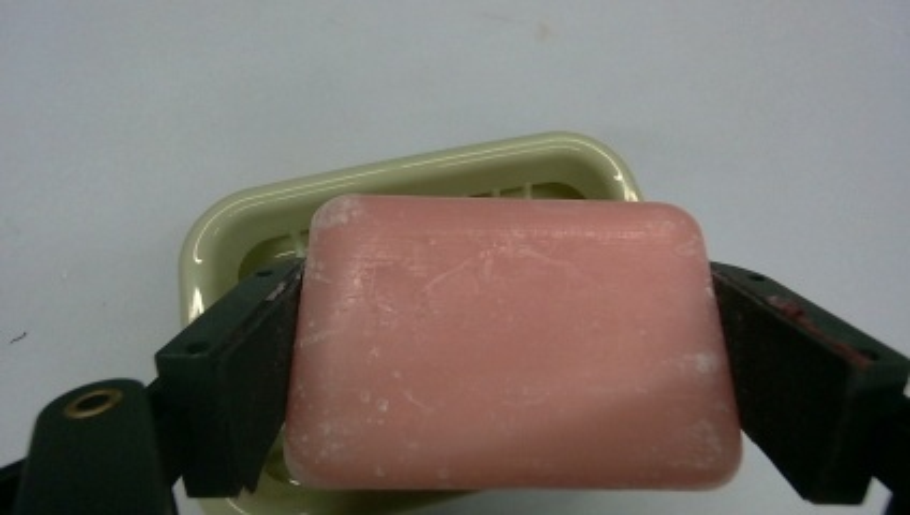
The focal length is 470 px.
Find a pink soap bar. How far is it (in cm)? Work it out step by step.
Position in the image: (509, 355)
Opposite edges: (297, 342), (722, 342)
Size in pixels = 722 − 297 = 425 px
True size ≈ 7.1 cm
Depth = focal length × true size / size in pixels = 470 × 7.1 / 425 = 7.9 cm
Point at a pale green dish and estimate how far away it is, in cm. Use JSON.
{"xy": [554, 166], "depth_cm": 13.7}
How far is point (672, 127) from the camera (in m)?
0.18
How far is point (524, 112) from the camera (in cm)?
17.7
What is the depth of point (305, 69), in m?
0.18
